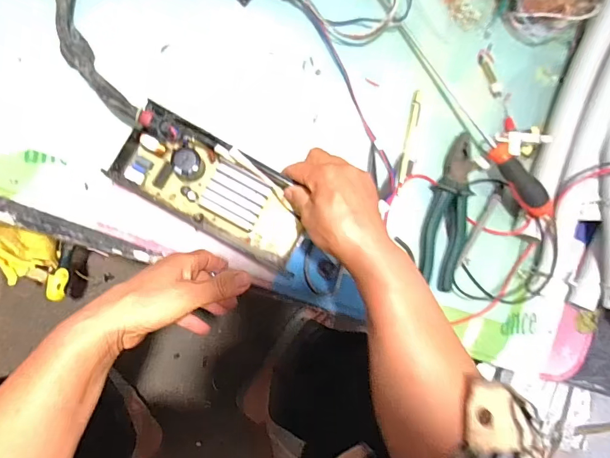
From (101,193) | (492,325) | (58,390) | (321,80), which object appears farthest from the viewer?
(492,325)

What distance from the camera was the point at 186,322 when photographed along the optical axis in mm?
389

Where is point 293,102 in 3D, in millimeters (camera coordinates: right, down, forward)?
(-14, -151, 454)

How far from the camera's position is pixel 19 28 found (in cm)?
39.6

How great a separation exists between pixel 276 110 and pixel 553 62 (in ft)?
1.276

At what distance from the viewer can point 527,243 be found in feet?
1.710

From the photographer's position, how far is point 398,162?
0.477m

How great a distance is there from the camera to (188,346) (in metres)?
0.707

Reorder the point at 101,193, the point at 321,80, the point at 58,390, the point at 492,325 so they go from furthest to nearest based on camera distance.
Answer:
the point at 492,325
the point at 321,80
the point at 101,193
the point at 58,390

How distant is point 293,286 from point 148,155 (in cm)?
21.9

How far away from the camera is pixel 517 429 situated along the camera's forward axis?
0.272 meters

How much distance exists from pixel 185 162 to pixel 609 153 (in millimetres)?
513

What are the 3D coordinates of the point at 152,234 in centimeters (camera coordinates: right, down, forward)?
(-17.1, 0.6, 42.2)

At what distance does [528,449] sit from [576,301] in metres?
0.347

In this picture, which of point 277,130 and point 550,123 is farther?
point 550,123

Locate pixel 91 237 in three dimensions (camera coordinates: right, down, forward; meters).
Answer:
(-0.235, 0.009, 0.415)

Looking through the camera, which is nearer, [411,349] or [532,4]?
[411,349]

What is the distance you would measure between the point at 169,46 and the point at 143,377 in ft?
1.831

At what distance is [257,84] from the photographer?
44.8 cm

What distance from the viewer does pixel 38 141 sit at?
1.309 ft

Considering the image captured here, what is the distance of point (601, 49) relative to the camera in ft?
1.579

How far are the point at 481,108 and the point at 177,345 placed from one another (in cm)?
63.4
